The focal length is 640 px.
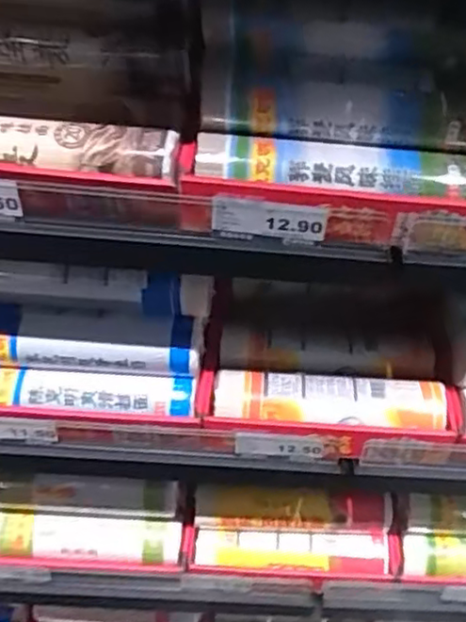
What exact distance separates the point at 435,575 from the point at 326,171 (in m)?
0.60

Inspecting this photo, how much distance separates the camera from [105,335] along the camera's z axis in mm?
669

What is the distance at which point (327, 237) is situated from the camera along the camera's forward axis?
514mm

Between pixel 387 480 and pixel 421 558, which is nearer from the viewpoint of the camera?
pixel 387 480

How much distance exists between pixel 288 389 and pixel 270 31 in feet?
1.19

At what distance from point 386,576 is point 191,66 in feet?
2.19

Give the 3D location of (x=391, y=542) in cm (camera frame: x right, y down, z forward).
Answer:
(20.7, 29.9, 84.9)

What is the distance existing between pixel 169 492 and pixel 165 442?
7.10 inches

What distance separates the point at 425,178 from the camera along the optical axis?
1.599 ft

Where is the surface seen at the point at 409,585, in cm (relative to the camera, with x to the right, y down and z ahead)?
(22.8, 35.1, 84.2)

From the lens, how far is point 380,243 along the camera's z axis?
51.6cm

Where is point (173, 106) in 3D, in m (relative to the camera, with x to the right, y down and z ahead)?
(-0.052, -0.179, 0.559)

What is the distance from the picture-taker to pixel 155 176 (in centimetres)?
49.2

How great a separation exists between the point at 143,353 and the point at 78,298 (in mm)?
86

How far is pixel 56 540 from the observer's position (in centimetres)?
86.2

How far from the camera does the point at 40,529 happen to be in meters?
0.87

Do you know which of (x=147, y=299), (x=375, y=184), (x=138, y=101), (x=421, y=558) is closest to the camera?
(x=375, y=184)

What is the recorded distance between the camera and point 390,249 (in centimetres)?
51.9

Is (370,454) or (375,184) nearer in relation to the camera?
(375,184)

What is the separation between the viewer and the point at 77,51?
0.55 meters

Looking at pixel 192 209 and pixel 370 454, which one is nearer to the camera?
pixel 192 209

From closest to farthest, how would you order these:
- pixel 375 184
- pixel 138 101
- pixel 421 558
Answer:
pixel 375 184 < pixel 138 101 < pixel 421 558

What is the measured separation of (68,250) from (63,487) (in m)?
0.42
